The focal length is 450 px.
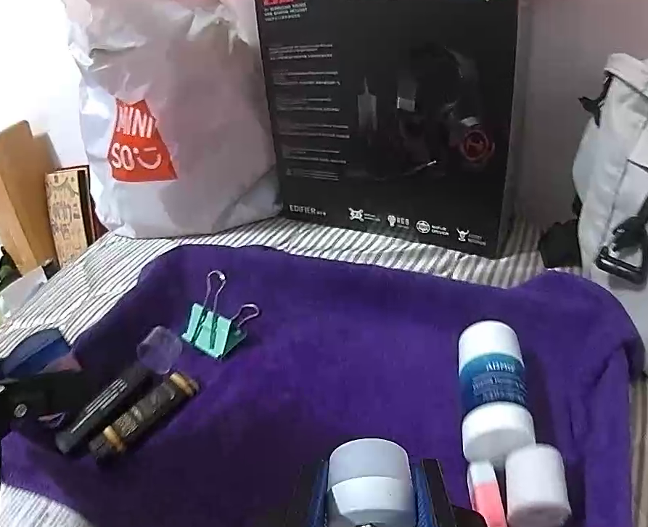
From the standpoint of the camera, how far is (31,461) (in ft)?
0.643

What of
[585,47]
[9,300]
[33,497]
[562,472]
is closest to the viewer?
[562,472]

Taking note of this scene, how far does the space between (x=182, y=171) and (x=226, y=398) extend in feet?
0.718

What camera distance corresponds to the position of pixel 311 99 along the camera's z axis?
1.189ft

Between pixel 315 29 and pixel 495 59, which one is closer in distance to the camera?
pixel 495 59

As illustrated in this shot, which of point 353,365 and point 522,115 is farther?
point 522,115

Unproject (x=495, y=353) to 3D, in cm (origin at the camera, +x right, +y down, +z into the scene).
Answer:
(8.8, 4.5, 21.3)

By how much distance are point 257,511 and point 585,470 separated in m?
0.166

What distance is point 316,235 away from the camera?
418 millimetres

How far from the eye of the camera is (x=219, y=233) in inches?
17.62

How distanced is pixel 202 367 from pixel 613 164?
0.290m

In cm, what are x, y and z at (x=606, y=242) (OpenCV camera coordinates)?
(16.5, -2.0, 22.7)

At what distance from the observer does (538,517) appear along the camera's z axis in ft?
0.499

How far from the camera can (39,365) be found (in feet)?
0.544

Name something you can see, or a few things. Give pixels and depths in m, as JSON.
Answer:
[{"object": "white USB plug-in lamp", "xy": [370, 491], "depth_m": 0.094}]

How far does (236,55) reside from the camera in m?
0.379

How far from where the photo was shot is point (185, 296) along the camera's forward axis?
335 mm

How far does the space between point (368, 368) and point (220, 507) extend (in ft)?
0.392
